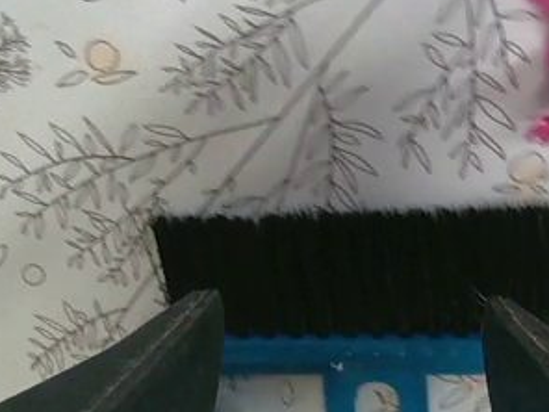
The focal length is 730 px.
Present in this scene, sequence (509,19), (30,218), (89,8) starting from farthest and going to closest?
(30,218), (89,8), (509,19)

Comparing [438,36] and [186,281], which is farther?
[186,281]

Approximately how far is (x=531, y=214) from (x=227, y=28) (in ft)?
0.261

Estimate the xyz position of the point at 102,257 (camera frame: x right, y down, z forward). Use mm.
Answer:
(-43, 13, 191)

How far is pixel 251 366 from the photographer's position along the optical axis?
18.6 cm

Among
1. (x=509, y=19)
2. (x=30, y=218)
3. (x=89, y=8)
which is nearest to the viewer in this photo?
(x=509, y=19)

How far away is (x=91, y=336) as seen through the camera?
20.0 centimetres

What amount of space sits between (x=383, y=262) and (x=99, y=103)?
0.076 metres

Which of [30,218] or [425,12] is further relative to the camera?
[30,218]

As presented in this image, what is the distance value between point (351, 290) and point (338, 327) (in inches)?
0.42

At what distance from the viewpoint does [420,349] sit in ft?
0.573

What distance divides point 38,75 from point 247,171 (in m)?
0.054

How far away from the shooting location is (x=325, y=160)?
16.8cm

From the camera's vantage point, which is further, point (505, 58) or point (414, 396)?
point (414, 396)

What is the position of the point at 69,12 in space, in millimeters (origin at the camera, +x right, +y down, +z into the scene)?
(-46, -43, 170)

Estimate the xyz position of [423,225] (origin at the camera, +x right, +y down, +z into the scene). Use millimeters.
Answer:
(35, 5, 167)

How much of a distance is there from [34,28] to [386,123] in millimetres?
83

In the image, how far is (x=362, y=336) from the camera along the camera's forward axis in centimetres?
17.8

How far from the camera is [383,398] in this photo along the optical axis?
0.187 metres

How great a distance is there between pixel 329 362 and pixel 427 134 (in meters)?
0.063

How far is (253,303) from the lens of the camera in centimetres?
18.1

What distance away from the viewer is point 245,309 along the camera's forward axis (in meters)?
0.182

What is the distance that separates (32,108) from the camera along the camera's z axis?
0.593ft
